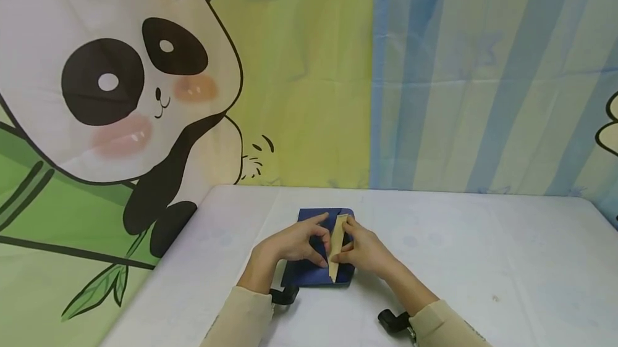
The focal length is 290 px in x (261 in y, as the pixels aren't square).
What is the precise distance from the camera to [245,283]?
475 millimetres

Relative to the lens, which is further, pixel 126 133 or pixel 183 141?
pixel 183 141

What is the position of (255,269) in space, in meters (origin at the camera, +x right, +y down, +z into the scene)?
(-0.088, 0.176, 0.480)

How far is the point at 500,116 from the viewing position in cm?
59.9

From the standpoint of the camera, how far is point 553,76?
53.7 centimetres

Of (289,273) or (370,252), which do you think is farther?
(289,273)

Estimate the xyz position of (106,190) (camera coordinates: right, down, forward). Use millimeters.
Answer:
(-320, 30, 474)

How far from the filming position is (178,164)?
67.4 centimetres

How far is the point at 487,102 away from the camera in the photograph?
585mm

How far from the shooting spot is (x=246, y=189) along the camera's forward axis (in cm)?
84.2

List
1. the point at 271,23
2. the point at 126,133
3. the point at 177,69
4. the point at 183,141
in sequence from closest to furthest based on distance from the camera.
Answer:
the point at 126,133 → the point at 271,23 → the point at 177,69 → the point at 183,141

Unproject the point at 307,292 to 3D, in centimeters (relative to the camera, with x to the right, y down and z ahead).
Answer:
(-0.3, 25.4, 55.4)

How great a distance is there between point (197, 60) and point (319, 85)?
264 millimetres

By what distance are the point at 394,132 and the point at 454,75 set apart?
0.575 ft

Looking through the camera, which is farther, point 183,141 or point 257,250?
point 183,141

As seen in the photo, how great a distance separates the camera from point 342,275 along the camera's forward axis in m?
0.57

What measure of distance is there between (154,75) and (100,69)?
0.11 m

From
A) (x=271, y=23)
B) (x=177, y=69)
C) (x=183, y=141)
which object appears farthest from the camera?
(x=183, y=141)

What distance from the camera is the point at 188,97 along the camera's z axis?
2.205ft

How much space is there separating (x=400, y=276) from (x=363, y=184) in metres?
0.36

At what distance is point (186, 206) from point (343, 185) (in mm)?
406

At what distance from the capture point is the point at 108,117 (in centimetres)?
47.1

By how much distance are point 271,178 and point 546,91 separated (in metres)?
0.67
